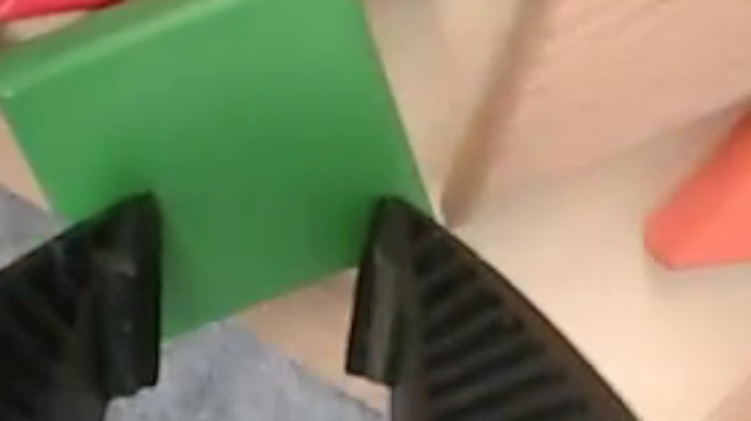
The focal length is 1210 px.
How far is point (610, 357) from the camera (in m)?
0.148
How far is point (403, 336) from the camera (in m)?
0.109
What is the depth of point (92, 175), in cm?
12.3
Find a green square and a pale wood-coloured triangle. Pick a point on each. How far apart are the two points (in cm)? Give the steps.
Green square: at (229, 95), depth ≈ 12.0 cm
Pale wood-coloured triangle: at (634, 44), depth ≈ 13.2 cm
Difference in the image plane ≈ 4.4 cm
Depth difference = 13.2 − 12.0 = 1.2 cm
Distance = √(difference in the image plane² + depth difference²) = √(4.4² + 1.2²) = 4.6 cm
